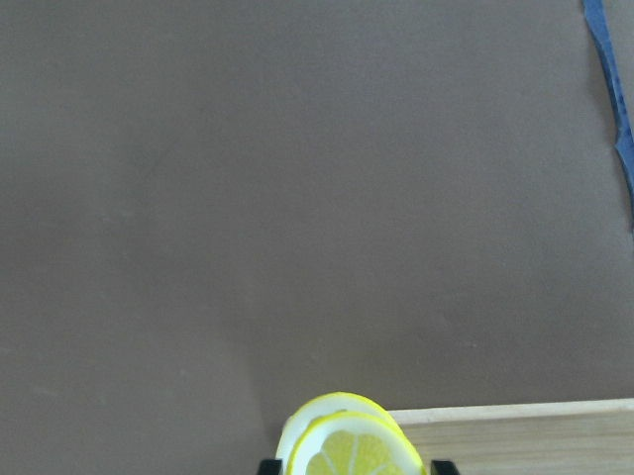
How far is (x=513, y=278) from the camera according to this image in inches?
8.71

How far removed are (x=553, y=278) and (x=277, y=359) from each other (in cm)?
13.9

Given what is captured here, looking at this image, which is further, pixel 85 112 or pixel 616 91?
pixel 85 112

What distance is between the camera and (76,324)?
0.769 ft

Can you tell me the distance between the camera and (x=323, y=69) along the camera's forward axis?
9.52 inches

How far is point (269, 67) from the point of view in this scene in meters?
0.244

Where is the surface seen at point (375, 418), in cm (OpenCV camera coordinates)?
(1.9, 6.1, 15.4)

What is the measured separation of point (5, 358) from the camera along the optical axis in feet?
0.771

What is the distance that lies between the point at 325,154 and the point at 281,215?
0.038 m

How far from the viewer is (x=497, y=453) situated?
195mm

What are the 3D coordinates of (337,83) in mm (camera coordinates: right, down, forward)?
(10, -80, 240)

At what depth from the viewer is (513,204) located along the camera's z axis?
0.226 m

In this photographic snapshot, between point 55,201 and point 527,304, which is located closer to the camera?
point 527,304

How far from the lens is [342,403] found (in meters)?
0.205

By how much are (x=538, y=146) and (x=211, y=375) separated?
198 mm

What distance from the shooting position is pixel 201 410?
22.4 centimetres

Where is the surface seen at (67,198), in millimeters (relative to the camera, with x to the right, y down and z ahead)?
(-133, -20, 243)

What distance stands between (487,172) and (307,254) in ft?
0.325

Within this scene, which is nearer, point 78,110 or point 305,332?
point 305,332

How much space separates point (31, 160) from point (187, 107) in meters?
0.090

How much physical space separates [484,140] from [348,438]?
0.158 meters
